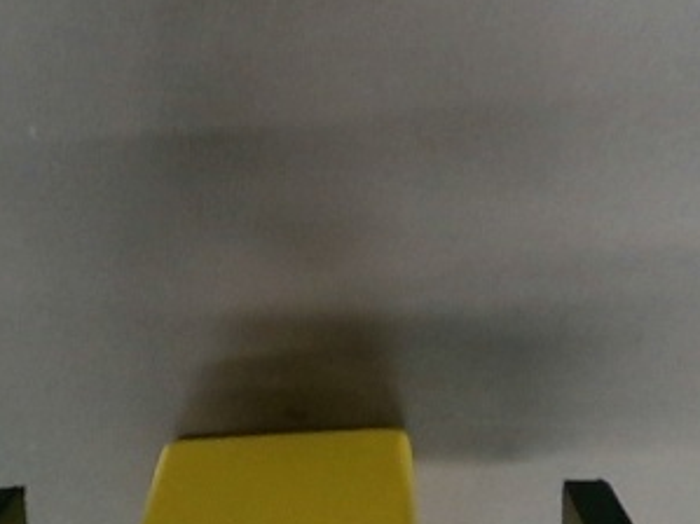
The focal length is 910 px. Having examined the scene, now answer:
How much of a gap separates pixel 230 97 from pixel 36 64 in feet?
0.109

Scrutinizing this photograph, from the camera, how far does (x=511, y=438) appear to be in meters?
0.184

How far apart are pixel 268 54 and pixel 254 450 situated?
7.8 cm

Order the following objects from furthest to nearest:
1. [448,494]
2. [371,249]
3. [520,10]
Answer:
[448,494]
[371,249]
[520,10]

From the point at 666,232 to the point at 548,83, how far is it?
3.6 centimetres

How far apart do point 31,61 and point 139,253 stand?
3.9 centimetres

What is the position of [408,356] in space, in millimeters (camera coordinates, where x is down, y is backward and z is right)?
(18, -176, 11)

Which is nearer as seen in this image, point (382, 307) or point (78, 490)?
point (382, 307)

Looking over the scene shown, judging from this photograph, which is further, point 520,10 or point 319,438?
point 319,438

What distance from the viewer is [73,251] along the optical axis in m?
0.167

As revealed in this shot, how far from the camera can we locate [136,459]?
0.189 m

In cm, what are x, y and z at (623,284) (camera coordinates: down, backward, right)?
(0.4, -16.8, 5.0)

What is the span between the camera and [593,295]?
16.9 centimetres

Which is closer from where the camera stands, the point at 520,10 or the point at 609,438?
the point at 520,10

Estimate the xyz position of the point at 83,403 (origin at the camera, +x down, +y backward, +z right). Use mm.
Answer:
(28, -183, -53)

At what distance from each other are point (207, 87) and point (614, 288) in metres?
0.082

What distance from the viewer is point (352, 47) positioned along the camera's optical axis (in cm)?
14.8

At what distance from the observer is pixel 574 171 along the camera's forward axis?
0.157 m

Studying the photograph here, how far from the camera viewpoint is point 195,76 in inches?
5.96

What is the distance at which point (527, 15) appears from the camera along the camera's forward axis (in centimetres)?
14.5

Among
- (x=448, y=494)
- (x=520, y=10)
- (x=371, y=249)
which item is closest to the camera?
(x=520, y=10)

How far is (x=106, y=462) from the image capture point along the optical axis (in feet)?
0.621

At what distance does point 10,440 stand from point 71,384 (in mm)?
20
